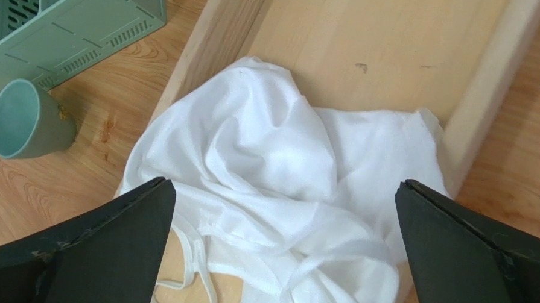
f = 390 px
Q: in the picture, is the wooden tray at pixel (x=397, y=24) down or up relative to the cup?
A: Up
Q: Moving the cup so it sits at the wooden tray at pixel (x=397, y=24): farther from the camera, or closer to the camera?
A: Closer
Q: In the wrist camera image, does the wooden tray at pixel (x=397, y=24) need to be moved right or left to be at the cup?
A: Left
